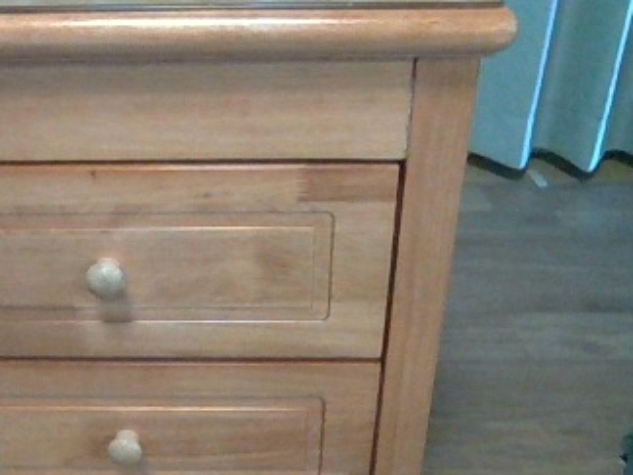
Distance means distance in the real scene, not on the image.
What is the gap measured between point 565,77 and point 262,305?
1169 mm

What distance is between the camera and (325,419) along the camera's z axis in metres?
0.57

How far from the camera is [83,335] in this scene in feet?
1.70

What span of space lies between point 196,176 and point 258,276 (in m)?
0.08

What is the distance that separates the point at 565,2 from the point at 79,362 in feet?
3.93

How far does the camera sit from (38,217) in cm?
47.5

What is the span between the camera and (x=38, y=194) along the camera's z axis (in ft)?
1.53

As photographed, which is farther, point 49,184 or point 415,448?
point 415,448

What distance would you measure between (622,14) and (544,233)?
0.42 meters

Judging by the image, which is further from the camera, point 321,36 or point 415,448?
point 415,448

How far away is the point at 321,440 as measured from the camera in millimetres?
581

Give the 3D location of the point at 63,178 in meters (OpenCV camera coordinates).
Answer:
(-0.154, -0.036, 0.464)

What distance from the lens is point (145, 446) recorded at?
572mm

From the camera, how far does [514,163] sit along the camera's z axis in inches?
60.27

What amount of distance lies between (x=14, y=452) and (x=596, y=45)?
1.25 metres

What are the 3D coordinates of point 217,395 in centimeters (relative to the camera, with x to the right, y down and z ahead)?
(-7.2, 11.5, 55.3)

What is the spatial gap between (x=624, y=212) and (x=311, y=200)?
1053 mm

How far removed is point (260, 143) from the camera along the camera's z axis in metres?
0.46

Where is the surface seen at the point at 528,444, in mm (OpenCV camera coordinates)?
(225, 222, 844)

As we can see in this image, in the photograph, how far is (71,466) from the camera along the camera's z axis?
579 mm

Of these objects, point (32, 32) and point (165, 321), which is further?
point (165, 321)
